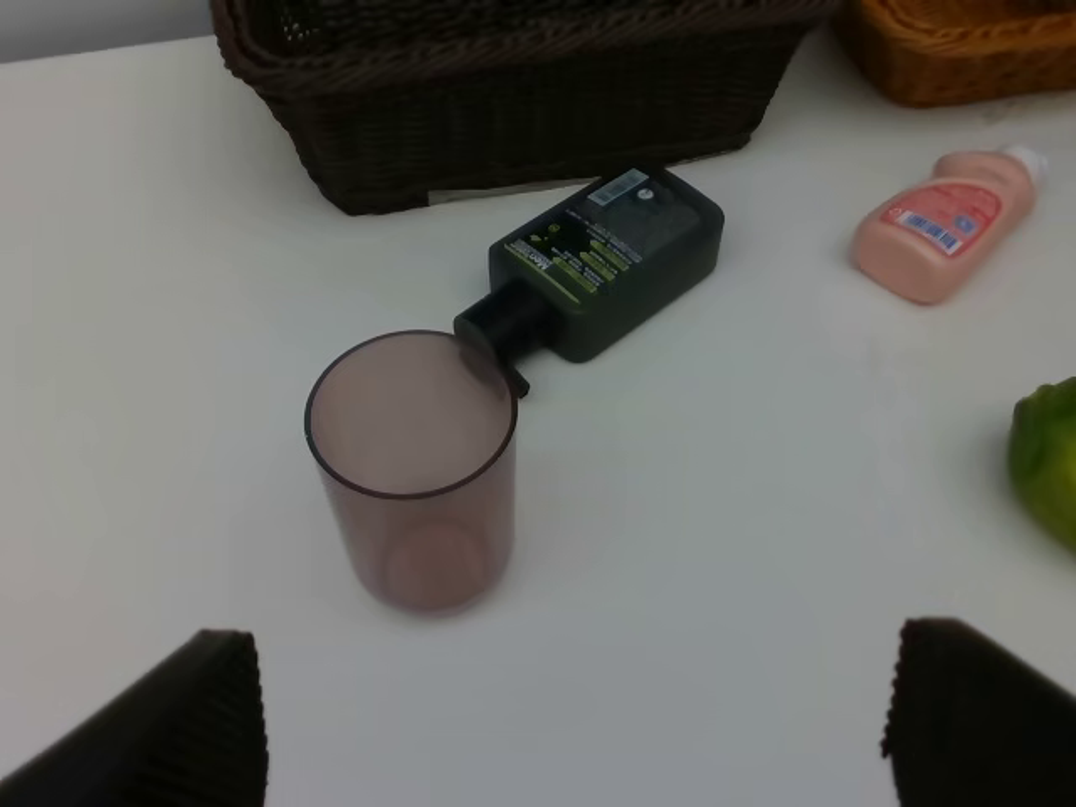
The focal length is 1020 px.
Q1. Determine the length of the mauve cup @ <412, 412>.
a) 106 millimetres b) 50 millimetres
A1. a

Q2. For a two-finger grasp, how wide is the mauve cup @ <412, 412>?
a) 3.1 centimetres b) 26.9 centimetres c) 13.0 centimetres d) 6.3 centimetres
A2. d

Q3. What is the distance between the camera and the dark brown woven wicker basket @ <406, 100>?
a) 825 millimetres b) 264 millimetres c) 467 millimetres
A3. c

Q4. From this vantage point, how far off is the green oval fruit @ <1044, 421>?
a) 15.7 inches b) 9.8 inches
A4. a

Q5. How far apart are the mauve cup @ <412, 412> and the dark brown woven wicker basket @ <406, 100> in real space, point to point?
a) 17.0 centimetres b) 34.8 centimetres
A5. a

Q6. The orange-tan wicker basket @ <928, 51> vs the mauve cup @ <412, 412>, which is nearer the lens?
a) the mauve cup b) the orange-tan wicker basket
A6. a

